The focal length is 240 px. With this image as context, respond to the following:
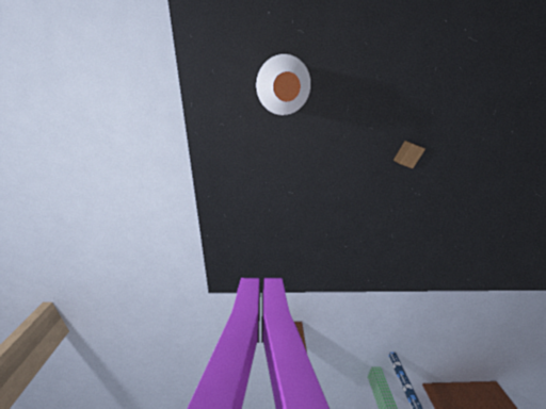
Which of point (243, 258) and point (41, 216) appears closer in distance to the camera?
point (243, 258)

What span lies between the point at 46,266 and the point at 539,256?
2249 mm

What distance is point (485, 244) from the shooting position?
22.33 inches

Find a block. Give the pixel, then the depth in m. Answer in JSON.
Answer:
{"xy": [408, 154], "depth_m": 0.433}

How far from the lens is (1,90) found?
998 millimetres

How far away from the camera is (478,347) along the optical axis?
2032 millimetres

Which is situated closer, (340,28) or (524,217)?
(340,28)

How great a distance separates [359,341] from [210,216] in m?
1.99

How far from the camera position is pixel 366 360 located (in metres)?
2.06

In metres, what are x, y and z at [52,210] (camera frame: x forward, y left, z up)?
(1.270, 1.189, -0.032)

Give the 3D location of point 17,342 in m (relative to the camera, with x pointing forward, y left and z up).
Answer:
(1.360, 1.477, -0.799)

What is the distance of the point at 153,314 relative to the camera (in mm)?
1684

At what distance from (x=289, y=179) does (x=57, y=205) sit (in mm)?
1425

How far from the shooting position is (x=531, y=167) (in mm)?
477

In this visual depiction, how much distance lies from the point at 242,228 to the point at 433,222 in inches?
16.93

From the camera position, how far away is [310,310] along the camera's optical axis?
5.663ft

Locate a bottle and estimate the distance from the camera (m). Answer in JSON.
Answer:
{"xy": [283, 84], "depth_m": 0.255}

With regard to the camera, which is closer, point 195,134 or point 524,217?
point 195,134

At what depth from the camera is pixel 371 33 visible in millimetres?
362
